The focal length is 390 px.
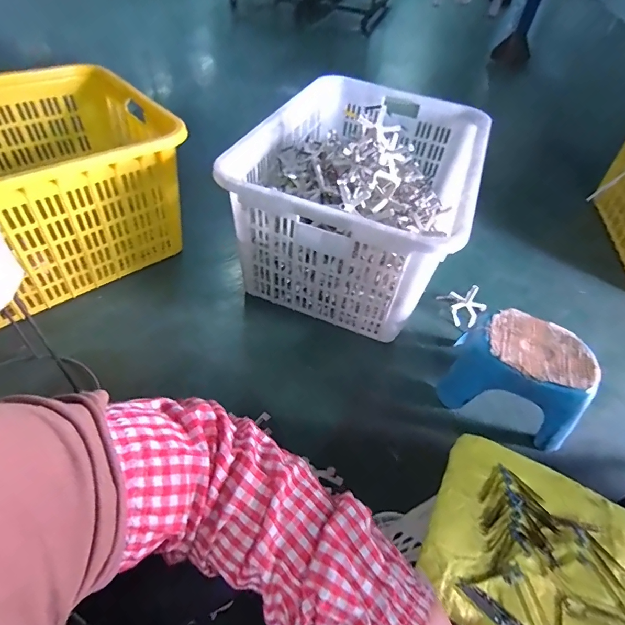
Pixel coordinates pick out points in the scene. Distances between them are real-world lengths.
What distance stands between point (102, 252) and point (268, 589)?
39.10 inches

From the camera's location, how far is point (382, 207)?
3.119 ft

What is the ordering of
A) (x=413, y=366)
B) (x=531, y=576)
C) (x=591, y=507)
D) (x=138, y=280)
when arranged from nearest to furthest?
1. (x=531, y=576)
2. (x=591, y=507)
3. (x=413, y=366)
4. (x=138, y=280)

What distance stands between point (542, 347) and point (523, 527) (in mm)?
579

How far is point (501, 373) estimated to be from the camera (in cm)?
86.9

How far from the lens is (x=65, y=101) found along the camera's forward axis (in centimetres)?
117.0

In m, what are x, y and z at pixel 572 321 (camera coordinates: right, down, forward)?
(0.840, 0.028, 1.276)

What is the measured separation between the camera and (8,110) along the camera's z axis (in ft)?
3.618

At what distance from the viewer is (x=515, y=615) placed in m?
0.381

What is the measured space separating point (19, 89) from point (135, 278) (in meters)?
0.602

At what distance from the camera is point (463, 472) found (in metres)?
0.471

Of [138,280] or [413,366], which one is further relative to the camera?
[138,280]

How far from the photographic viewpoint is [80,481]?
0.649ft

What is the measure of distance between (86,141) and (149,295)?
57.2cm

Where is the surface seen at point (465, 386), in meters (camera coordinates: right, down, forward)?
(0.365, 0.176, 0.941)

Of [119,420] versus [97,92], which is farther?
[97,92]

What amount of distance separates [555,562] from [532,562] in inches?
1.00

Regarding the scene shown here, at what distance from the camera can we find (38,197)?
83.2 centimetres

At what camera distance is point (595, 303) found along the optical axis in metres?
1.343

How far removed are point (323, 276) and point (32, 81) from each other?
0.996 metres

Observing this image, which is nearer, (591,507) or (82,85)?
(591,507)

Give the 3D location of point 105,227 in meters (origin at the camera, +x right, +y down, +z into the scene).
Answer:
(-0.521, -0.214, 0.996)

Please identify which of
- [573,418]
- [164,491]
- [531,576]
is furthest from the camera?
[573,418]
